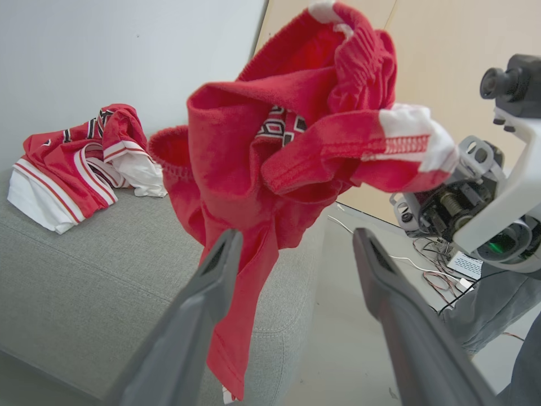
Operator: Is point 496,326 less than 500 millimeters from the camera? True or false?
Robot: false
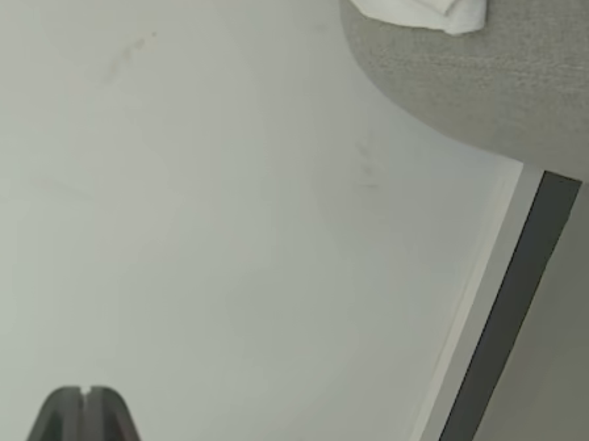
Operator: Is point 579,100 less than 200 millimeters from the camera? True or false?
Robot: false
